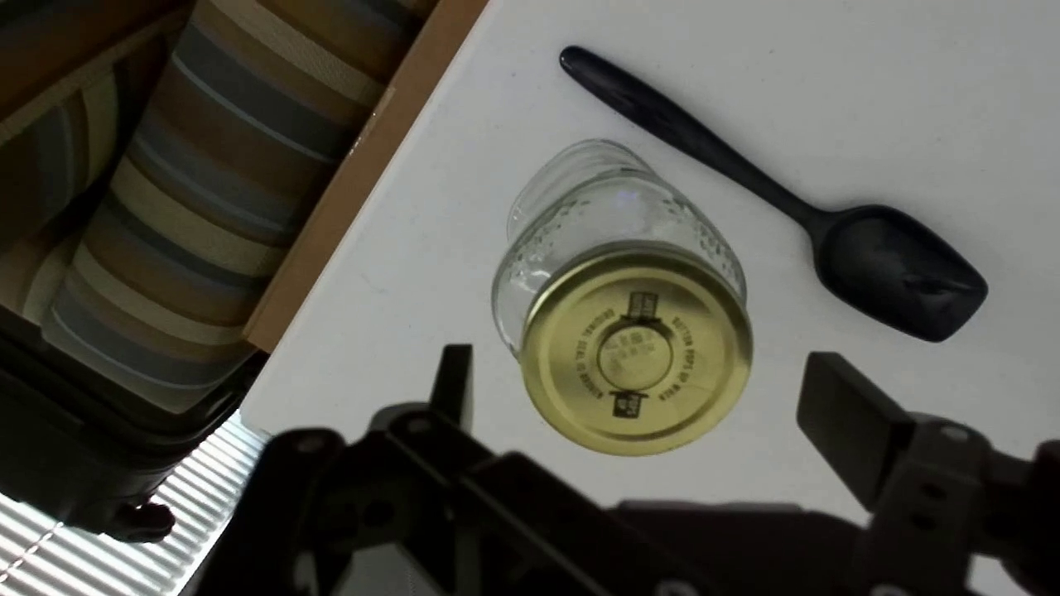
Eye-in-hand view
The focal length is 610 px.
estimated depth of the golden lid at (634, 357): 17cm
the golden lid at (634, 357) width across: 6cm
